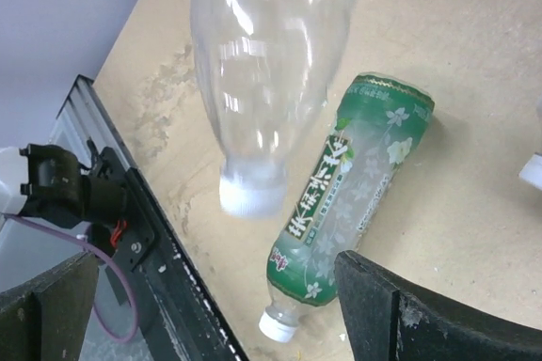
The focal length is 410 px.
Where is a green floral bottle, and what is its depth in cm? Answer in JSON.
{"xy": [385, 110], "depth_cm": 27.8}
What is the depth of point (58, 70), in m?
0.701
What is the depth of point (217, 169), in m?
0.467
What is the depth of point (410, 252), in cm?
31.3
